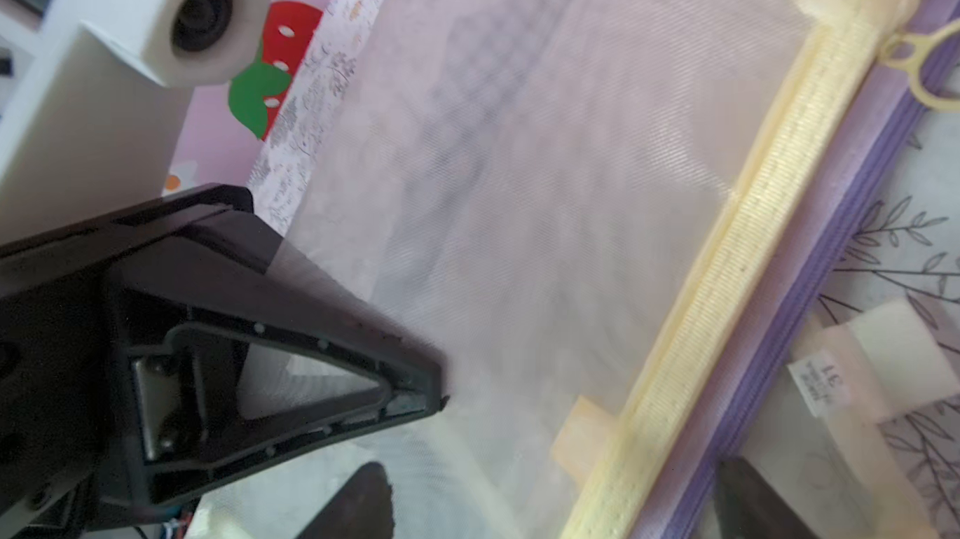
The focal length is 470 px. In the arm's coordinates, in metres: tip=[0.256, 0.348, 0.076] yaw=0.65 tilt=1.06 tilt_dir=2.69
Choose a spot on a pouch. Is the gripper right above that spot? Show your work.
Pouch: at (542, 138)
Going straight down, the gripper lands at: (636, 485)
Error right in the picture ≈ 0.000 m
Error up in the picture ≈ 0.077 m
Picture right, in the arm's axes = (cos(yaw), sin(yaw)) = (cos(0.65), sin(0.65)) = (0.796, 0.605)
Picture up, in the arm's axes = (-sin(yaw), cos(yaw)) = (-0.605, 0.796)
Move = error right * picture right + error up * picture up = 0.000 * (0.796, 0.605) + 0.077 * (-0.605, 0.796) = (-0.047, 0.061) m
Goal = tip + move = (0.256, 0.348) + (-0.047, 0.061) = (0.209, 0.409) m
Length of the move = sqrt((-0.047)^2 + 0.061^2) = 0.077 m
Lined up (within 0.02 m)? 0.077 >= 0.02, so no
